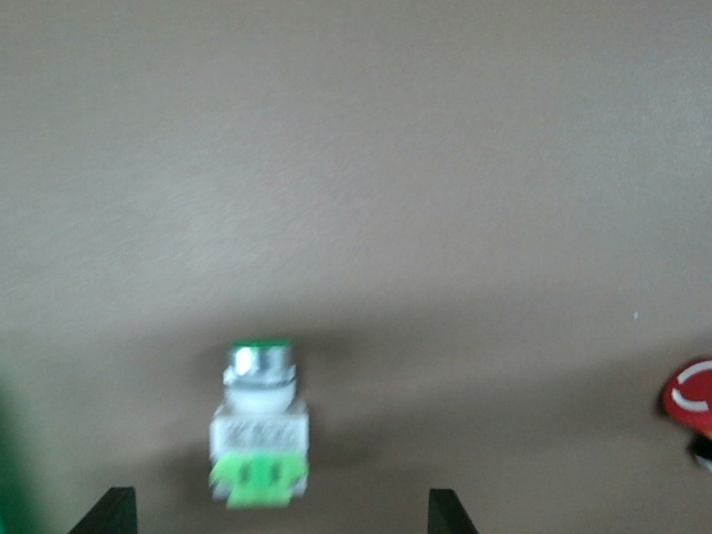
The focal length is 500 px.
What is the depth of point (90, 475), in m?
0.203
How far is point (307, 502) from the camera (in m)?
0.214
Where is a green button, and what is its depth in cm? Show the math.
Pixel: (260, 438)
Edges: (259, 341), (259, 506)
Size in the image = 506 - 341 = 165 px
Real size: about 6.1 cm
Depth = focal length * real size / size in the image = 500 * 6.1 / 165 = 18.5 cm
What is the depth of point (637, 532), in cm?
23.0
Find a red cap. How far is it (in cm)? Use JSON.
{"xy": [695, 395], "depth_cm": 21.1}
